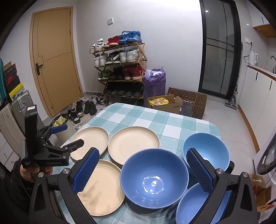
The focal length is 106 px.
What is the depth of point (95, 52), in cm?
108.4
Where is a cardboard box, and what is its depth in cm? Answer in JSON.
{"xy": [165, 103], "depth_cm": 97.2}
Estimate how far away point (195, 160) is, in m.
0.089
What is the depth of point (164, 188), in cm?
25.4
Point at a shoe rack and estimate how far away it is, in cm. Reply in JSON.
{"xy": [120, 72], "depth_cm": 119.8}
